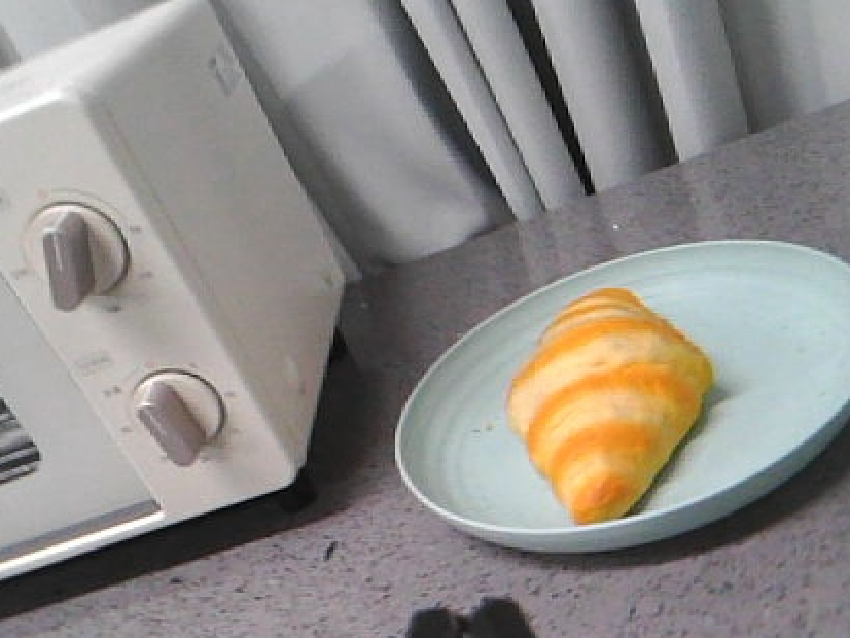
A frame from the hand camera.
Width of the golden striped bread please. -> 6.8 cm wide.
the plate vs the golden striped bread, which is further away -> The plate is deeper.
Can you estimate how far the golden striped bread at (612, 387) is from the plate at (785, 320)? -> About 10.3 cm, straight-line.
